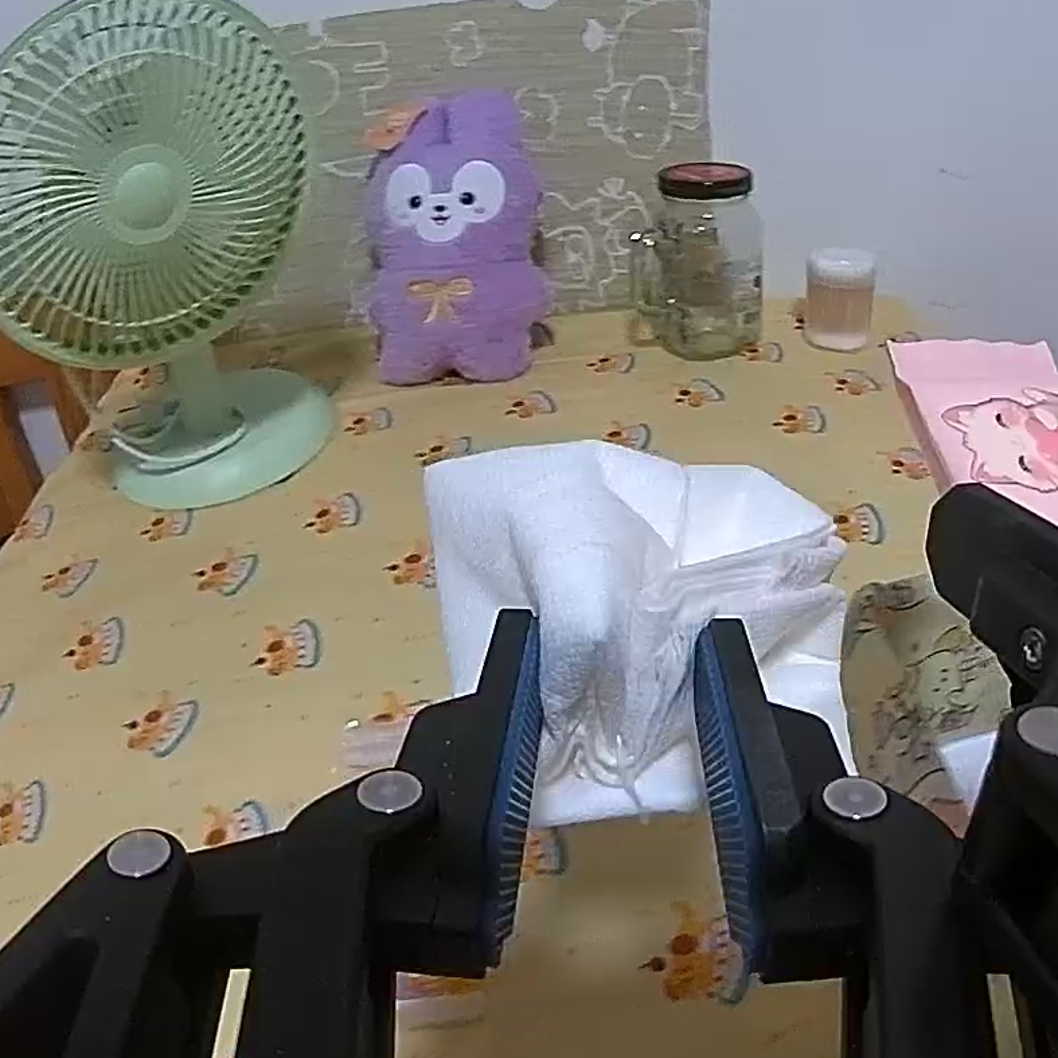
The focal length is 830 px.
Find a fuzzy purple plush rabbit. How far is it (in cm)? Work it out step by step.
Position in the image: (456, 195)
Endpoints: (371, 240), (535, 233)
Size in the image = √((535 − 371)² + (240 − 233)²) = 164 px
True size ≈ 12.5 cm
Depth = focal length × true size ÷ size in the image = 830 × 12.5 ÷ 164 = 63.3 cm
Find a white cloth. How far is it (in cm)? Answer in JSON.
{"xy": [620, 547], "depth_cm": 13.6}
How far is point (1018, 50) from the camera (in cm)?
65.9
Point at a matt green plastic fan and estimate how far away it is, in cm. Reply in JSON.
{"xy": [128, 171], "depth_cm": 35.2}
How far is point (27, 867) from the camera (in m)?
0.25
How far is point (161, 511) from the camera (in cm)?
48.4
